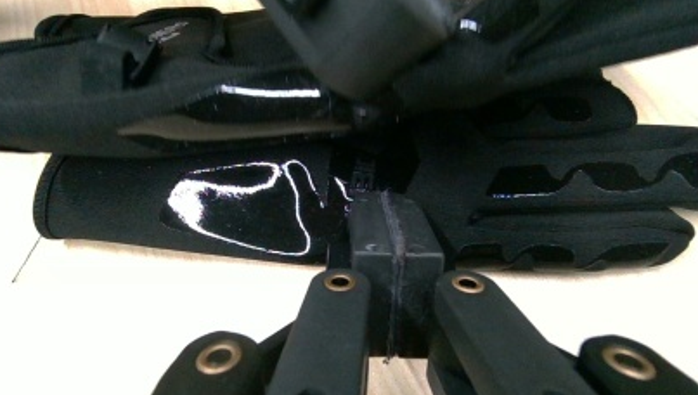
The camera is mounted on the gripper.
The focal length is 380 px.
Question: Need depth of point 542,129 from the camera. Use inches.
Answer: 4.8 inches.

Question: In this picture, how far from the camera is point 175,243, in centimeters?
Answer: 12.7 centimeters.

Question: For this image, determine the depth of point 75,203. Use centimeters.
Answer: 13.1 centimeters.

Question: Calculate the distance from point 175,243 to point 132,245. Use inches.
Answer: 0.7 inches.

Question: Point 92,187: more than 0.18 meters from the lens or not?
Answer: No.

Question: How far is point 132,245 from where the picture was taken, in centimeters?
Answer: 13.2 centimeters.

